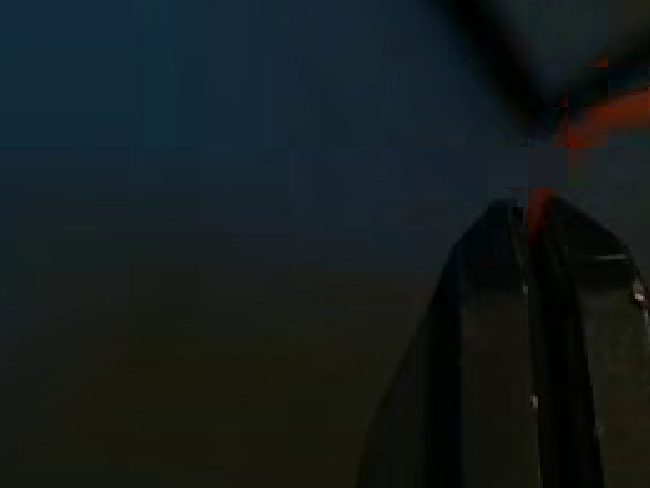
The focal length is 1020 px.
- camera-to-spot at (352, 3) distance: 16.2 cm
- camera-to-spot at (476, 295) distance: 8.7 cm
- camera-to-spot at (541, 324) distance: 8.8 cm
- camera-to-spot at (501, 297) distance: 8.7 cm
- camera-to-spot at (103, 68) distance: 14.7 cm
